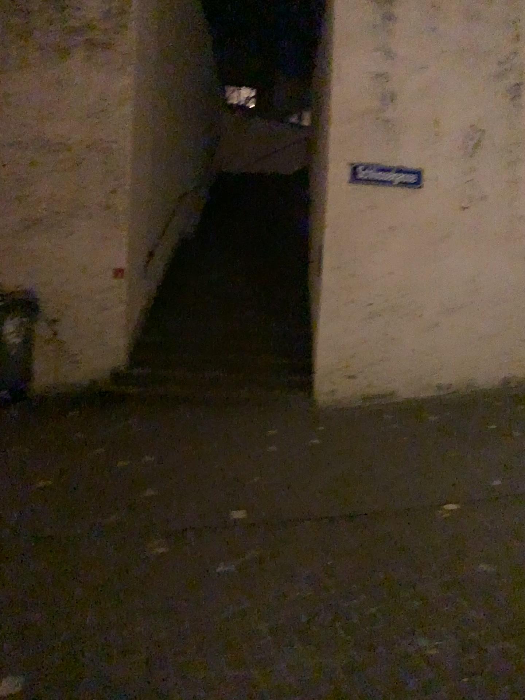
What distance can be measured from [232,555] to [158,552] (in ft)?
1.35

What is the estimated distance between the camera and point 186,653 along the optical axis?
2.32m

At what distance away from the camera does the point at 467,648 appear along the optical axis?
7.81 ft

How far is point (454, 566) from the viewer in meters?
3.08

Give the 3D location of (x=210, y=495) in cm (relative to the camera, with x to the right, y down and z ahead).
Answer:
(-36, 108, 412)

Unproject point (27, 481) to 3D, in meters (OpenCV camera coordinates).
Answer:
(-1.74, 1.04, 4.33)

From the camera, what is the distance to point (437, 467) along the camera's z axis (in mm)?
4680

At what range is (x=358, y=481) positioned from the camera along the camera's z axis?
174 inches

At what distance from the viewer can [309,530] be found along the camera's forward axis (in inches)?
139

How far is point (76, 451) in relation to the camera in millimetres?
4984

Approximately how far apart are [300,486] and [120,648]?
2134mm

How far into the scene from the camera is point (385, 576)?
295cm

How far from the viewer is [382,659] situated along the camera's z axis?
2287 mm

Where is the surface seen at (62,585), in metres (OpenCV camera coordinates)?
(-0.97, 1.19, 2.84)

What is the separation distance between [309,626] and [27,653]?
115 centimetres
